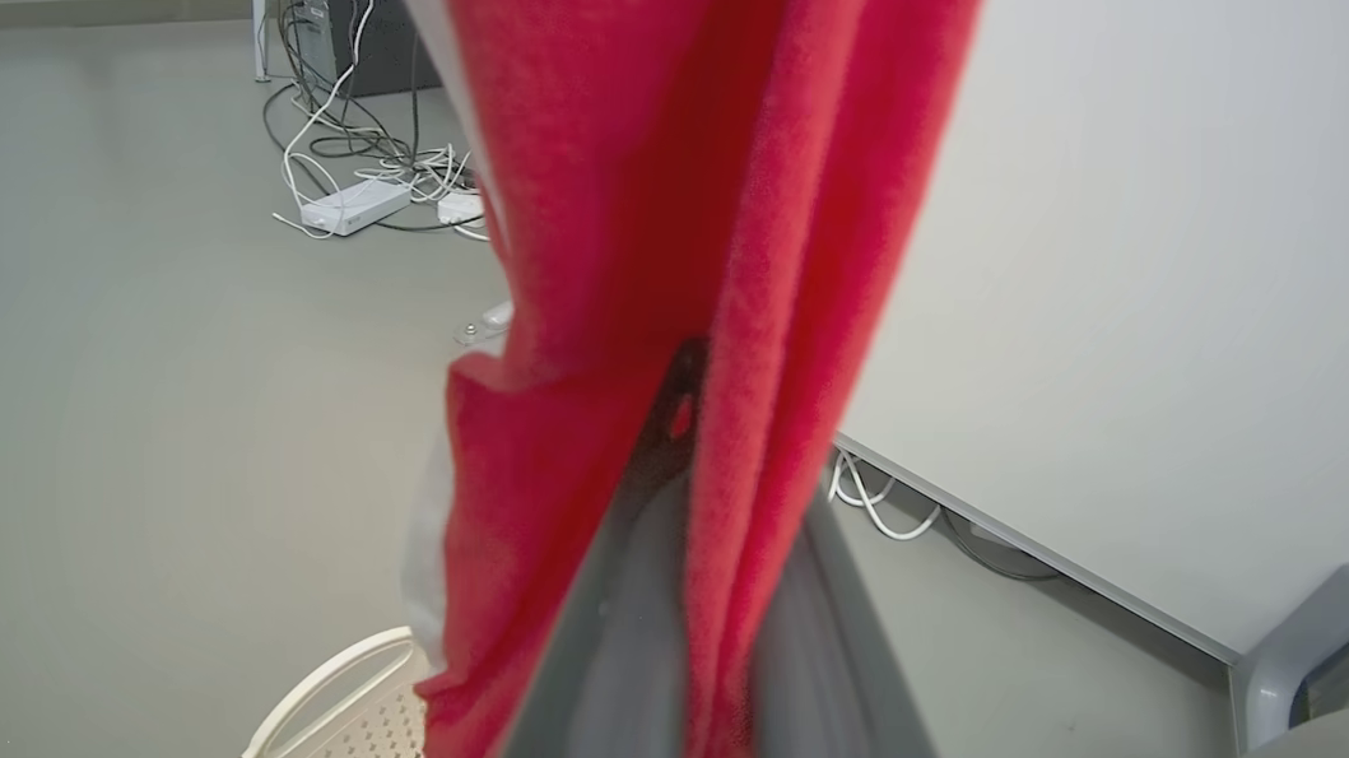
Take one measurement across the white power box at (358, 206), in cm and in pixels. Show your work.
Physical span ≈ 20.7 cm
Edges: (307, 226), (409, 187)
Apparent span = √((409 − 307)² + (226 − 187)²) = 109 px
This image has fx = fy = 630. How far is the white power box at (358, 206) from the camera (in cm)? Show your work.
Depth = focal length × physical span ÷ apparent span = 630 × 20.7 ÷ 109 = 119.6 cm
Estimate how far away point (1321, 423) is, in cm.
49.8
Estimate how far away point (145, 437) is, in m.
0.685
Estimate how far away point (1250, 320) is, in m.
0.501
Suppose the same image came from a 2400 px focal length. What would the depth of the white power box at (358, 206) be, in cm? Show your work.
Depth = focal length × physical span ÷ apparent span = 2400 × 20.7 ÷ 109 = 455.8 cm
